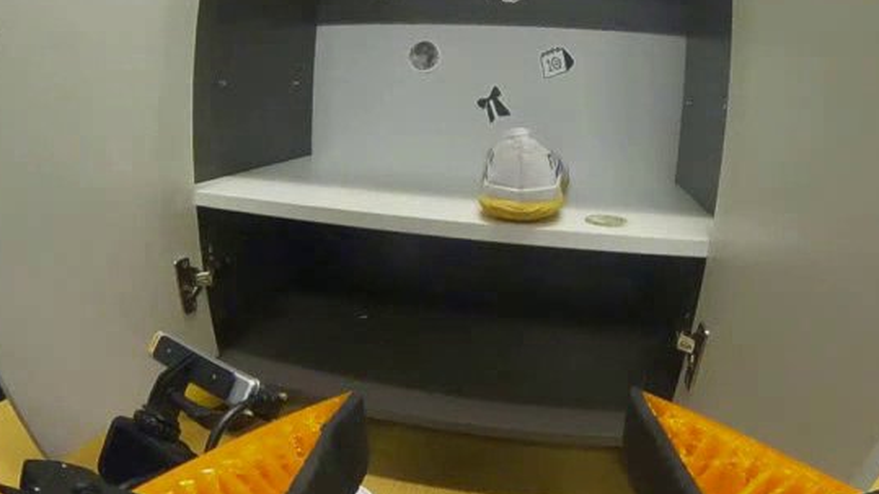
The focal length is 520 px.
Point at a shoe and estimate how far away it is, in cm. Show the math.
Position in the image: (522, 168)
Endpoints: (485, 169), (567, 183)
Size in pixels = sqrt((567 - 485)^2 + (183 - 169)^2) = 83 px
Actual size ≈ 6.7 cm
Depth = focal length * actual size / size in pixels = 520 * 6.7 / 83 = 42.0 cm
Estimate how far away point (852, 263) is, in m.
0.176
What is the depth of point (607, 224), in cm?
41.8
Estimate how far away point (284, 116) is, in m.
0.596
